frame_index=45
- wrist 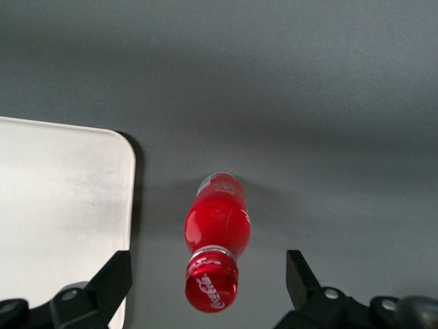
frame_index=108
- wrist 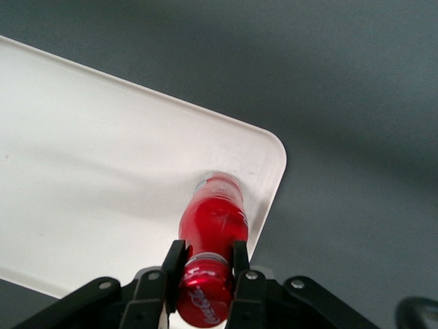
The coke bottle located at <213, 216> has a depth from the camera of 163 mm.
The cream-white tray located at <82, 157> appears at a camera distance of 305 mm.
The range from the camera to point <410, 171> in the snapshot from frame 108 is 302 mm.
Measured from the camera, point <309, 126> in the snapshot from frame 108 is 299 mm away.
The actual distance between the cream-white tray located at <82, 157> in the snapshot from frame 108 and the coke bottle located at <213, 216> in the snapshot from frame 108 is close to 215 mm.
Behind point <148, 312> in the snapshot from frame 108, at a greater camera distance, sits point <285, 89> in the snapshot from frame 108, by 212 mm.
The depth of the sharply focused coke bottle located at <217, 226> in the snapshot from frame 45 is 171 mm.
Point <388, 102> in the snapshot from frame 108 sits 296 mm from the camera.
